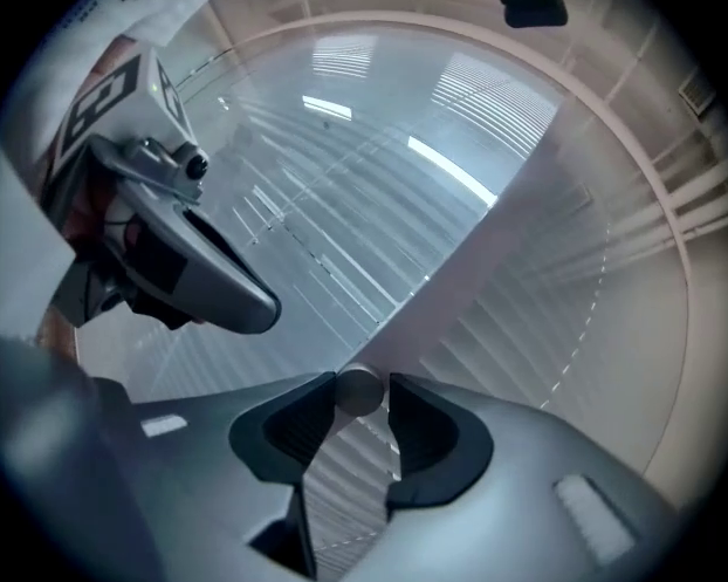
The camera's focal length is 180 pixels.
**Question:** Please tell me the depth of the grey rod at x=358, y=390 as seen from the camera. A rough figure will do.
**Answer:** 10 cm

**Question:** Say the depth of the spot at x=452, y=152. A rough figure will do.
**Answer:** 17 cm

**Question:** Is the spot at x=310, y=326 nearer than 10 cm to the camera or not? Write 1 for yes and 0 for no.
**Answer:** 0

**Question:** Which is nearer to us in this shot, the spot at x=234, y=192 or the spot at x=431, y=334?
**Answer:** the spot at x=431, y=334

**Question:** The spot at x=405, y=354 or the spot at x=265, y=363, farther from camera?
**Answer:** the spot at x=265, y=363

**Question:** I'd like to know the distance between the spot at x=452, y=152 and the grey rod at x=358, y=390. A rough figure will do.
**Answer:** 26 cm

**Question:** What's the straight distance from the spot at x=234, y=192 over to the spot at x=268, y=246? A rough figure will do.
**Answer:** 11 cm

